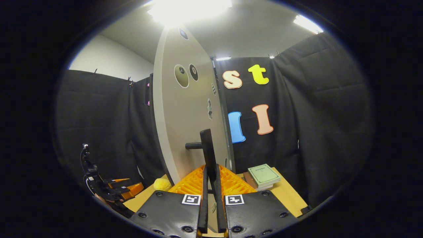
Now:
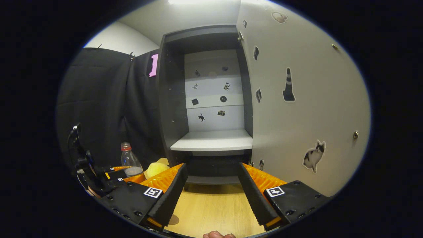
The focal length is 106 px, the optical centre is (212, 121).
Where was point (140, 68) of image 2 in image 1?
[140, 95]
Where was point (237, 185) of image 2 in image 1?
hidden
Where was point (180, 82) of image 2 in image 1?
hidden
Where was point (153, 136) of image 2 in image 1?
[157, 157]
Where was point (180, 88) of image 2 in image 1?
hidden
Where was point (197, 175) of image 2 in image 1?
hidden
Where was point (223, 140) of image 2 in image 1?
hidden
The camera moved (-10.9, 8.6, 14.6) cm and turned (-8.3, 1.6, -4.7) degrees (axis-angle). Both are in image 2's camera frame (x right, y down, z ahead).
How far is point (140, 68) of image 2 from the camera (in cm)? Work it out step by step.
Same point in image 1: (140, 95)
Lens distortion: too large to triangulate
Depth by eye ≈ 82.8 cm
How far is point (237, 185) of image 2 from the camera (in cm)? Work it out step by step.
Same point in image 1: hidden, so can't triangulate
Depth by eye ≈ 53.2 cm
